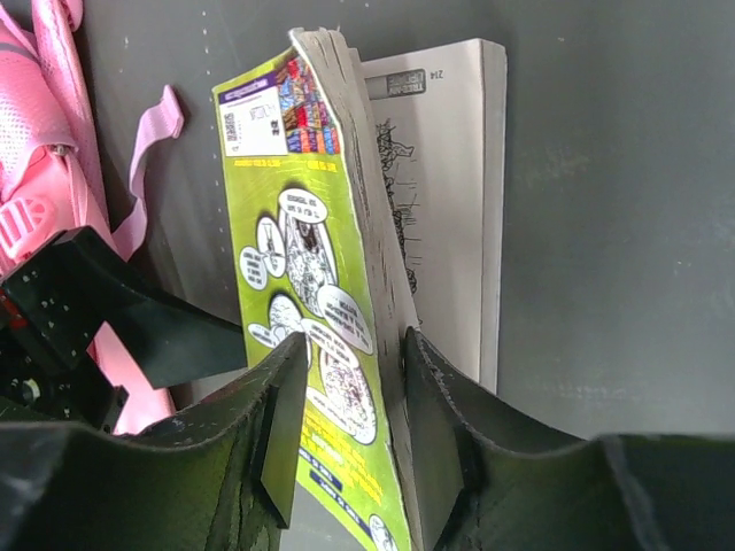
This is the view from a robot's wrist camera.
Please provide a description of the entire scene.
A book with a bright green cover lies partly open on a dark grey surface, with black gripper fingers positioned around it. Some of its printed pages are visible on the right, including a black-and-white illustration. A pink fabric item with straps is at the left edge.
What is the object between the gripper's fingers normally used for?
It is normally used for reading.
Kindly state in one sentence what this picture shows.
The picture shows a black gripper at a partly open, green-covered book on a dark grey surface, beside a pink fabric item with straps.
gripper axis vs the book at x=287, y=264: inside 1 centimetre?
no
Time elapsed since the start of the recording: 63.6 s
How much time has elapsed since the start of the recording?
63.6 seconds
